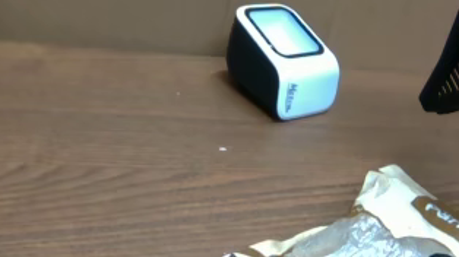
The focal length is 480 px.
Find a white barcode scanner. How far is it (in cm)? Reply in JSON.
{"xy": [282, 62], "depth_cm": 49.3}
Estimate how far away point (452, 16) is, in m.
0.644
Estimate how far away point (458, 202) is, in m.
0.424
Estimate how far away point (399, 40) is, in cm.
65.7
